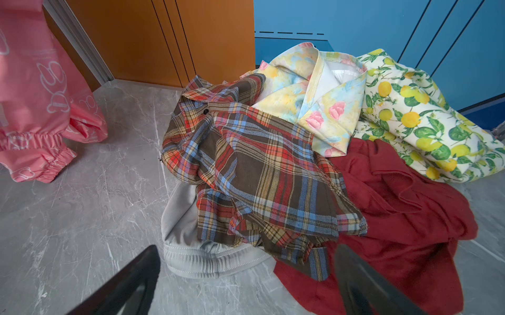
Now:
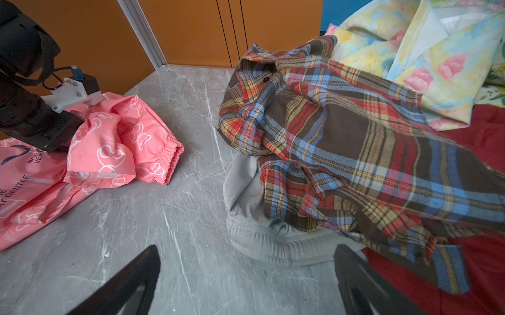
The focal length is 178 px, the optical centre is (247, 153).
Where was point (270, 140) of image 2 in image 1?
[204, 171]
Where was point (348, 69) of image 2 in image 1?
[262, 114]
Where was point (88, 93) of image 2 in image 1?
moved
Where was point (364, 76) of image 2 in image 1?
[274, 119]
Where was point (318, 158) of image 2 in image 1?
[232, 193]
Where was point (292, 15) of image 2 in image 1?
[231, 49]
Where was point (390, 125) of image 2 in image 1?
[280, 166]
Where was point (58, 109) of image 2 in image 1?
moved
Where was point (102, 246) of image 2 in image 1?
[38, 287]
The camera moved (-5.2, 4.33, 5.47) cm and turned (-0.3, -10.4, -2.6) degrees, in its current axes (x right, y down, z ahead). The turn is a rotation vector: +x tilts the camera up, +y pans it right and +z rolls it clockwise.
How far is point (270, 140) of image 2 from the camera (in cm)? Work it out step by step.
Match in image 1: (204, 171)
Lens distortion: small
Without the rotation = (204, 171) rotated by (0.3, 10.4, 2.6) degrees = (236, 168)
Shift in x = 236 - 270 = -34 px
Pixels from centre = 236 - 247 = -11 px
Depth = (focal length * move right - pixels from centre * move ahead) / shift = (178 * (-5.2) - (-11) * 5.47) / (-34) = (-925.6 - (-60.17)) / (-34) = -865.43 / (-34) = 25.5 cm
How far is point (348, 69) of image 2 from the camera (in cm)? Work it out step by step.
Match in image 1: (262, 114)
Lens distortion: small, but non-square pixels can throw off triangulation
Depth: about 23.7 cm
